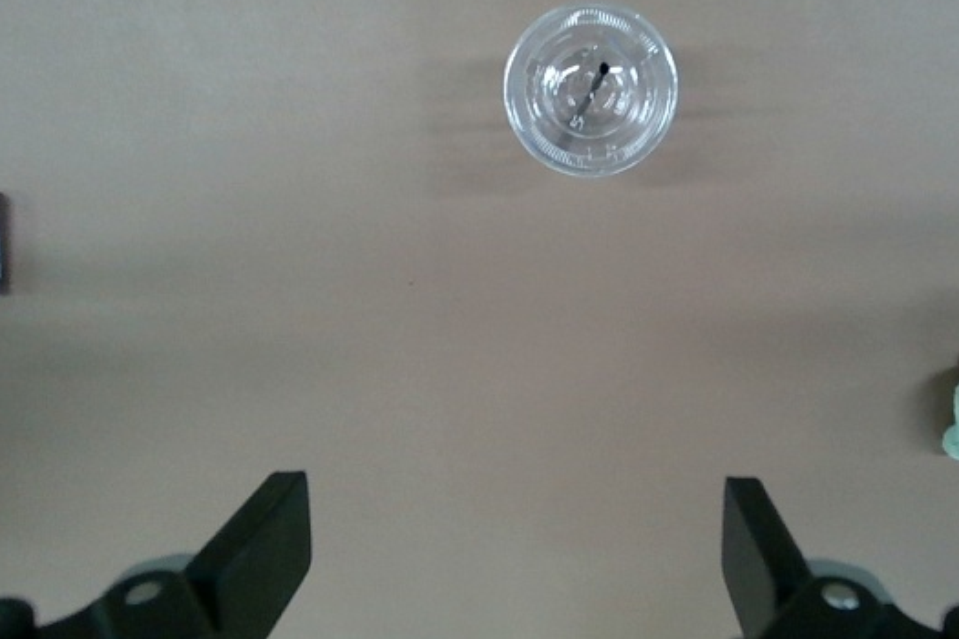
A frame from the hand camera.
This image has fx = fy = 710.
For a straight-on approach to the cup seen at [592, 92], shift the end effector 1.0 inches to the right and 4.5 inches up.
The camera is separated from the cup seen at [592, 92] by 15.8 inches.
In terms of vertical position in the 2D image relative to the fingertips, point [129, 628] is further down.
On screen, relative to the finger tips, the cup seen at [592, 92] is higher.
